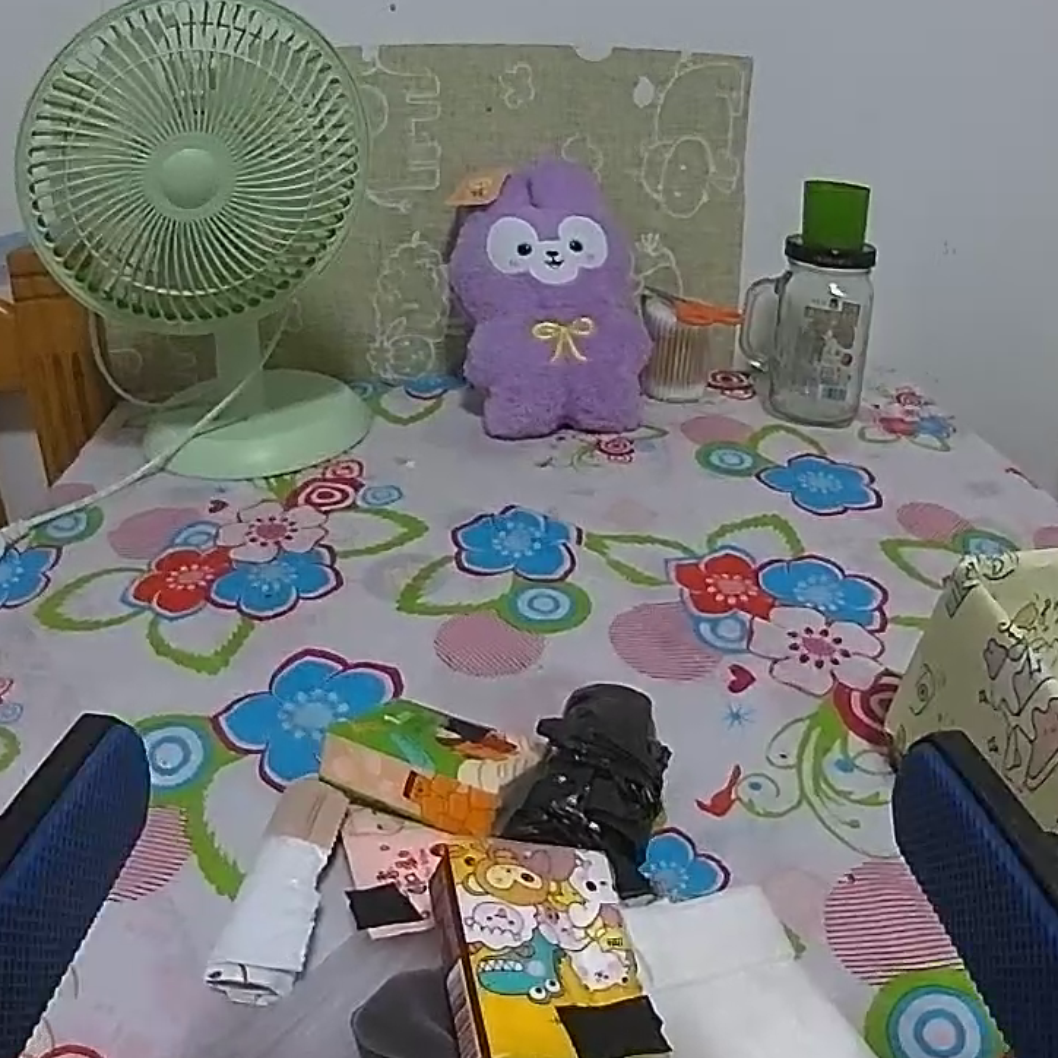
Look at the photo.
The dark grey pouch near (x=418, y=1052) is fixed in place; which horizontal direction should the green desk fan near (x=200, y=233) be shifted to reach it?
Right.
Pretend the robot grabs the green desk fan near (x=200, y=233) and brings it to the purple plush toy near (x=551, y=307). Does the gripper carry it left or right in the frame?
Right.
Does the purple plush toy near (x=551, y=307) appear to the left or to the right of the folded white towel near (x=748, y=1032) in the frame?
Left.
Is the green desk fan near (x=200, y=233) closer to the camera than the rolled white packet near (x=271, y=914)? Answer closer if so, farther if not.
Farther.
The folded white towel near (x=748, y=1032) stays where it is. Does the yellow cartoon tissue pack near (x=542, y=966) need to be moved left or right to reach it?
Right.
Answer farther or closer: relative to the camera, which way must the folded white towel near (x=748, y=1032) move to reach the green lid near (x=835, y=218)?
Farther.
